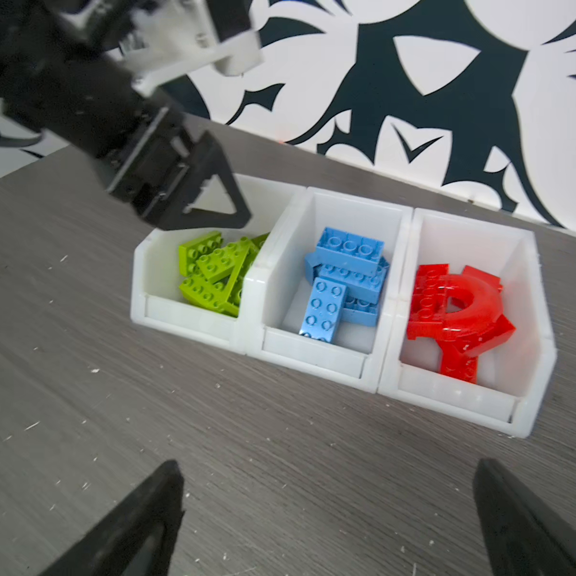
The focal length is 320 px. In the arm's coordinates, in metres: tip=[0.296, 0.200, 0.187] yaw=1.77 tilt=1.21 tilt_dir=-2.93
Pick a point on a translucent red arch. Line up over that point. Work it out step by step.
Translucent red arch: at (485, 299)
Spot straight below the gripper: (333, 552)
Gap right in the image ≈ 0.139 m
Gap up in the image ≈ 0.165 m
Image right, in the arm's axes = (cos(yaw), sin(yaw)) = (cos(1.77), sin(1.77)) = (-0.198, 0.980)
Image up, in the arm's axes = (-sin(yaw), cos(yaw)) = (-0.980, -0.198)
Move = gap right × image right + gap up × image up = 0.139 × (-0.198, 0.980) + 0.165 × (-0.980, -0.198) = (-0.189, 0.104) m
Goal = tip + move = (0.296, 0.200) + (-0.189, 0.104) = (0.107, 0.304) m
Distance to move = √((-0.189)² + 0.104²) = 0.216 m
Already lined up (within 0.02 m)? 0.216 ≥ 0.02, so no
